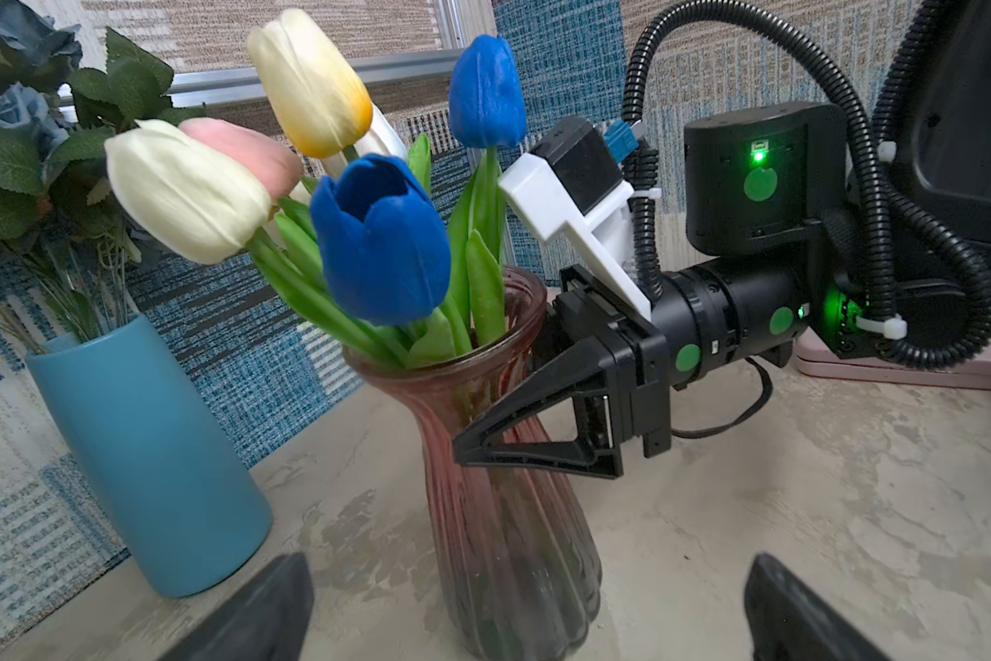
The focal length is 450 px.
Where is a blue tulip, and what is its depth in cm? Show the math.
Location: (383, 239)
Opposite edges: (321, 254), (443, 226)
Size in the image = √((443 − 321)² + (254 − 226)²) = 125 px
Actual size ≈ 3.8 cm
Distance from the camera = focal length × actual size ÷ size in the image = 450 × 3.8 ÷ 125 = 13.7 cm
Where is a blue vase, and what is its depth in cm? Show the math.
Location: (172, 483)
Opposite edges: (84, 343), (228, 574)
Size in the image = √((228 − 84)² + (574 − 343)²) = 272 px
Actual size ≈ 21.0 cm
Distance from the camera = focal length × actual size ÷ size in the image = 450 × 21.0 ÷ 272 = 34.7 cm
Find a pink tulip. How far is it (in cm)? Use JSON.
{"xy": [262, 154], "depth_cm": 16.7}
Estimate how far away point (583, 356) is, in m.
0.201
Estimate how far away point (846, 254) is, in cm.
21.8
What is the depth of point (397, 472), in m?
0.473
